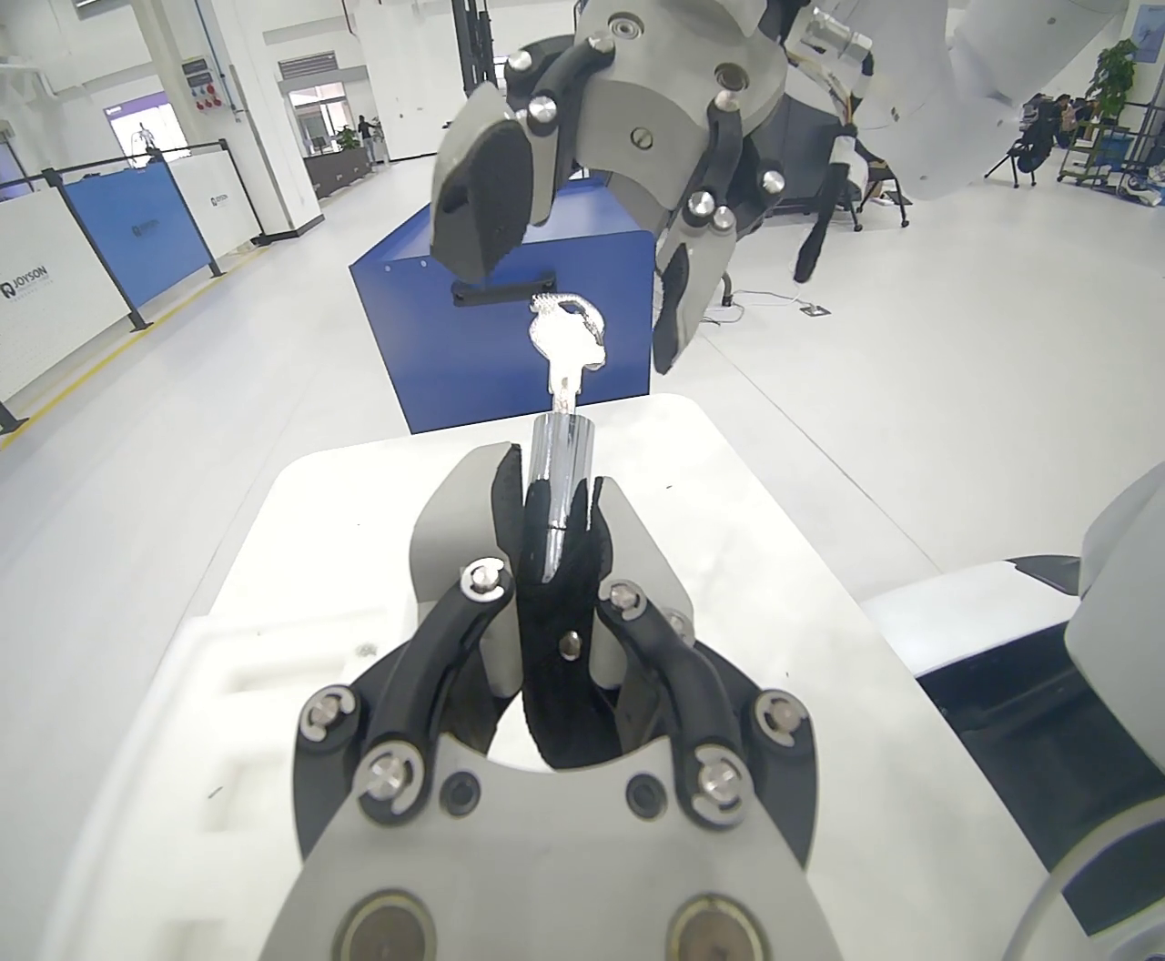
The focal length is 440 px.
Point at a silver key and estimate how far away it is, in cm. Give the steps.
Location: (568, 338)
Endpoints: (542, 354), (604, 351)
Apparent size = sqrt((604 - 542)^2 + (354 - 351)^2) = 62 px
Real size ≈ 2.1 cm
Distance from the camera = focal length * real size / apparent size = 440 * 2.1 / 62 = 14.9 cm
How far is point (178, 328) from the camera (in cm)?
311.2
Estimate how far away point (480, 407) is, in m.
0.682
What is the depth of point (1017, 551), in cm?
110.2
